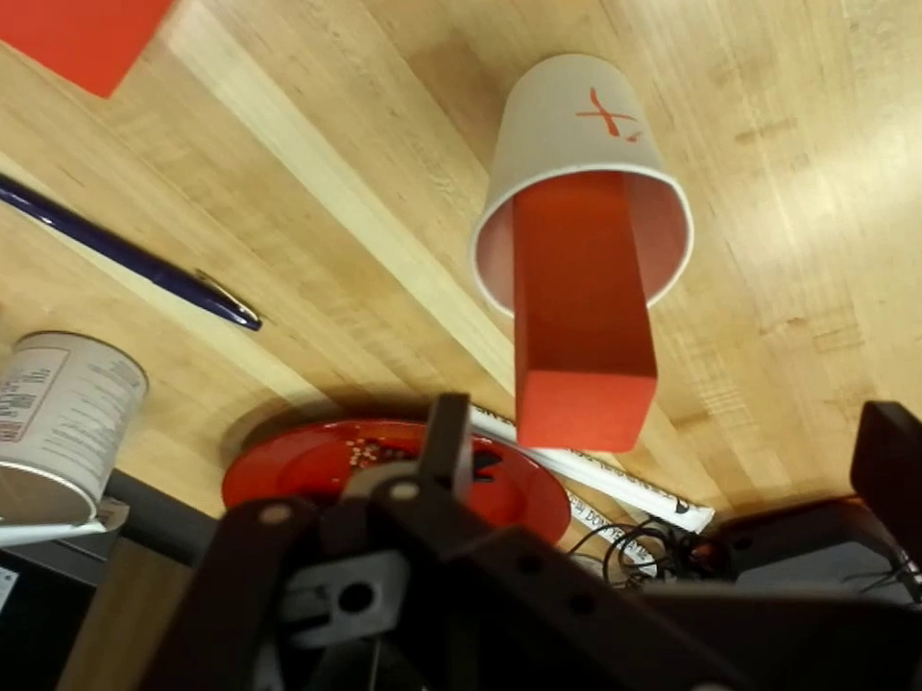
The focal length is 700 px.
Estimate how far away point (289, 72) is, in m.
0.289
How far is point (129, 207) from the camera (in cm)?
34.1
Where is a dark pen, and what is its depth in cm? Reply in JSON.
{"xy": [196, 289], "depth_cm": 37.3}
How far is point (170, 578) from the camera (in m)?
3.025
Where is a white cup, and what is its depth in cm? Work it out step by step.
Pixel: (25, 471)
Edges: (21, 543), (57, 333)
Size in pixels = sqrt((57 - 21)^2 + (543 - 333)^2) = 213 px
Actual size: about 12.3 cm
Distance from the camera = focal length * actual size / size in pixels = 700 * 12.3 / 213 = 40.4 cm
